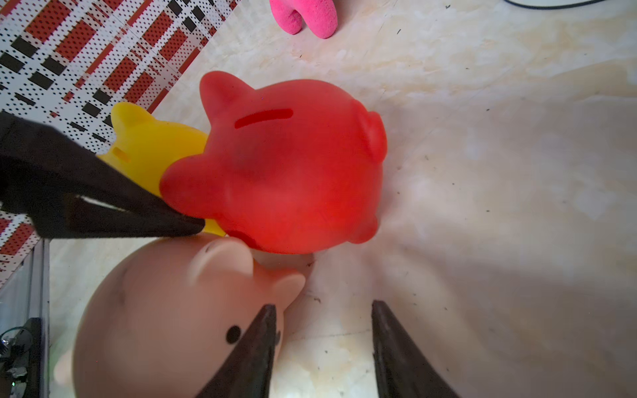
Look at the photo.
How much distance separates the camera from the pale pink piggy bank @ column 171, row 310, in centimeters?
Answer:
9.9cm.
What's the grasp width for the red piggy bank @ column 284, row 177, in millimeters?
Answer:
99mm.
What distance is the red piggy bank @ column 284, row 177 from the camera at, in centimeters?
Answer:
10.3cm.
